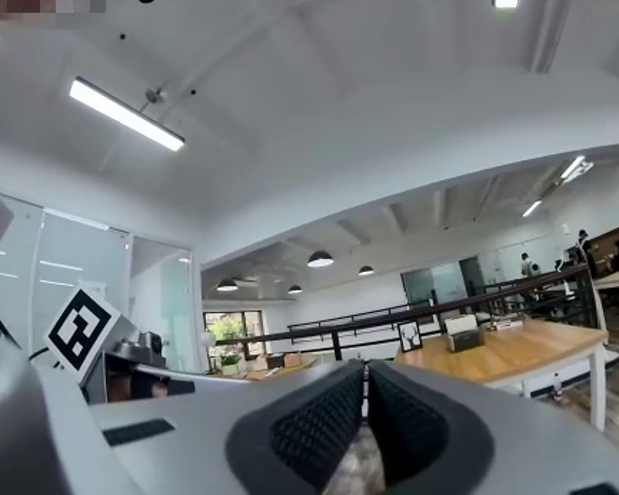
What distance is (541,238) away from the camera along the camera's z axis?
395.2 centimetres

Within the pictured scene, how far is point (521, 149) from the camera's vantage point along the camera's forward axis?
4.669 ft

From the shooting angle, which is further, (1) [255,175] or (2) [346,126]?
(1) [255,175]

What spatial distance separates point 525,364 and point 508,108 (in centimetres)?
277.0

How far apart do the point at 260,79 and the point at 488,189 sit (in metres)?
5.323

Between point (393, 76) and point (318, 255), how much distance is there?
326.5cm

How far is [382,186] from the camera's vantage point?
214.0 cm

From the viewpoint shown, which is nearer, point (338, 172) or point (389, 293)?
point (338, 172)

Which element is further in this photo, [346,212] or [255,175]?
[255,175]

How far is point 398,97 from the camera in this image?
2.301 metres

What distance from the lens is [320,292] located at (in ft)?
23.751

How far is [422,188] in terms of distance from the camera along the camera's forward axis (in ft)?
6.329

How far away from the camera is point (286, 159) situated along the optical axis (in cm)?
300.0

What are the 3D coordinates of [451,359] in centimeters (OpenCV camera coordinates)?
(68.6, 57.5, 85.1)

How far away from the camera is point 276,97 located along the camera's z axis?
2.598m

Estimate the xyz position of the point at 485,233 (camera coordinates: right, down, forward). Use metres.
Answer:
(5.174, -0.464, 5.077)

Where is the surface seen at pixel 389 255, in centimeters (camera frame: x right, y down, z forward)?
(251.1, 24.4, 649.5)

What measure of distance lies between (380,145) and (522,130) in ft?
5.370

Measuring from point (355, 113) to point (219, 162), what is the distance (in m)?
2.193

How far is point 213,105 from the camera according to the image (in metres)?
2.513

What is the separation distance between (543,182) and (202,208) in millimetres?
7781

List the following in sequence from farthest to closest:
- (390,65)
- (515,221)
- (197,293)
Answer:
(515,221) > (197,293) > (390,65)

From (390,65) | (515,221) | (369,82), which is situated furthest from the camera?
(515,221)
